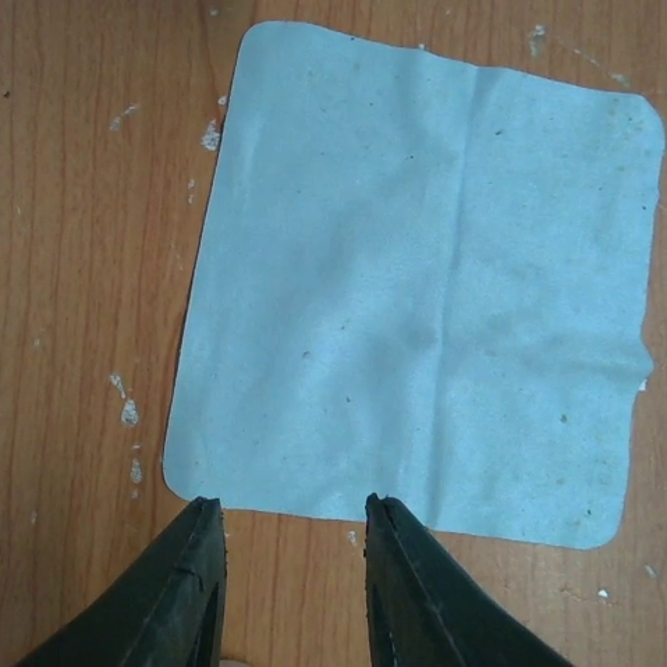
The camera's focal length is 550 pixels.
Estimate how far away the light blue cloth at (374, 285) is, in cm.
16.3
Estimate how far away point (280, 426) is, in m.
0.152
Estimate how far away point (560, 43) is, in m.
0.167
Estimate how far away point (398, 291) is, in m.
0.157
